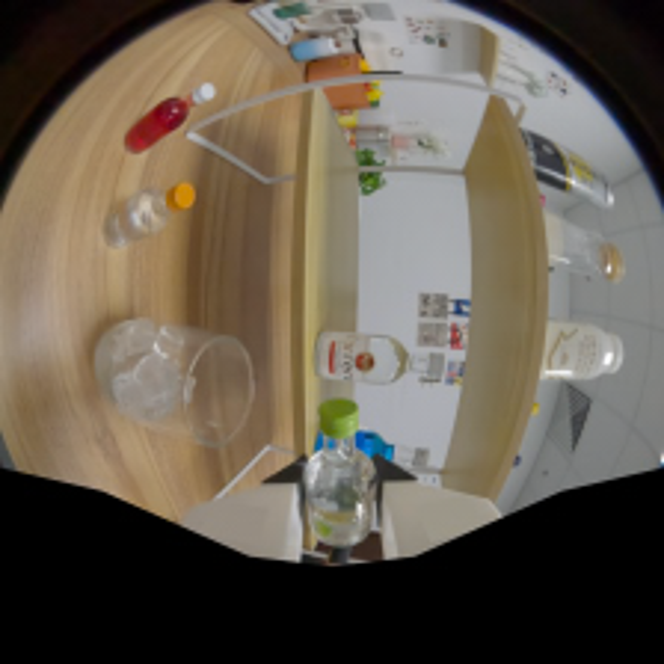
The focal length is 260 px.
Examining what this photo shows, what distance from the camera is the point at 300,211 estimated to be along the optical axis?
16.4 cm

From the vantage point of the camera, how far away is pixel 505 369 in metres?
0.18

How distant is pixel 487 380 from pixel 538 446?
2.58 m

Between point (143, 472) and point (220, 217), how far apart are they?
0.31 metres

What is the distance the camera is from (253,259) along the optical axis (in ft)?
1.23

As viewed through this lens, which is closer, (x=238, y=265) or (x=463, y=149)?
(x=238, y=265)

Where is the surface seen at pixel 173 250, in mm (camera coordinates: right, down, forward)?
(-165, -87, 222)

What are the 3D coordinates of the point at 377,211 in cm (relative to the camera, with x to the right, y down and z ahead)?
(35.8, -95.4, 184.8)

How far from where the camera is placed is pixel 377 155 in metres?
1.28

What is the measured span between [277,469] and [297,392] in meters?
0.40

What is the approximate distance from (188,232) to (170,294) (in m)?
0.07

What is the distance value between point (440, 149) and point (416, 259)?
3.007 feet

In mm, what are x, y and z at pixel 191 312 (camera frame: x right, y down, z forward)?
(-159, -24, 261)

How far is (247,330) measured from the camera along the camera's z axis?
0.38 meters

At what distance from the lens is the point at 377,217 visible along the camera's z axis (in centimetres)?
185.5

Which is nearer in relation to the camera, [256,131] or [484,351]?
[484,351]

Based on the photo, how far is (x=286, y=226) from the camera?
0.47 metres

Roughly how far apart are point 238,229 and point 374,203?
1.81 meters

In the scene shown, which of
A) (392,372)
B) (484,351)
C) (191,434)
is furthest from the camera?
(484,351)

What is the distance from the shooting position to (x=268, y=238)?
0.41m

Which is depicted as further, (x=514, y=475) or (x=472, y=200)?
(x=514, y=475)

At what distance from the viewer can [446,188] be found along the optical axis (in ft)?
5.45

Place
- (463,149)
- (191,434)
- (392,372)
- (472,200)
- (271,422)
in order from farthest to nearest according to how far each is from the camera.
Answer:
(463,149) > (271,422) > (472,200) > (392,372) > (191,434)
